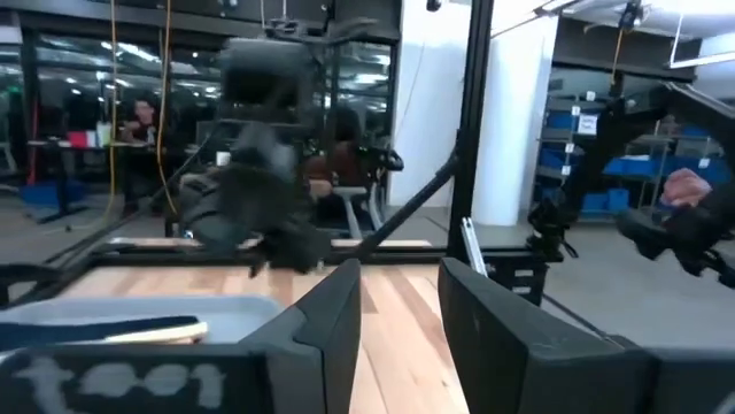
How far from the camera would you say the surface at (x=583, y=35) is? Report lengths in metres. 4.58 m
How far from the camera would you say the surface at (x=281, y=209) is? Report lengths in metres. 0.31 m
Which is closer: the surface at (x=201, y=98), the surface at (x=610, y=81)? the surface at (x=201, y=98)
What depth does the camera see the surface at (x=590, y=76) at? Report lengths in metres. 4.69 m
